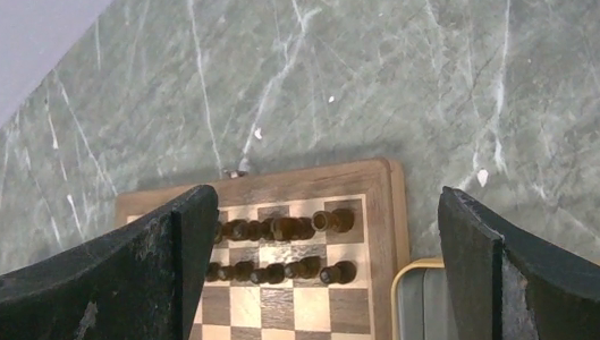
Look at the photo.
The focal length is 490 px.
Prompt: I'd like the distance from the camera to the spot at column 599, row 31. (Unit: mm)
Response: 279 mm.

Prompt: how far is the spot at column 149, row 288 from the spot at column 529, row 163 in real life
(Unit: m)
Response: 0.263 m.

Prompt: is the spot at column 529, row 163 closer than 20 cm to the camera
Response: No.

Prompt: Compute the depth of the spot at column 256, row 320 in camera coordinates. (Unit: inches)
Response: 15.1 in.

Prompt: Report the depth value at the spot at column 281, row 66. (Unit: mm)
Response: 419 mm.

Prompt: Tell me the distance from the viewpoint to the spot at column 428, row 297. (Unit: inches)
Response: 12.8 in.

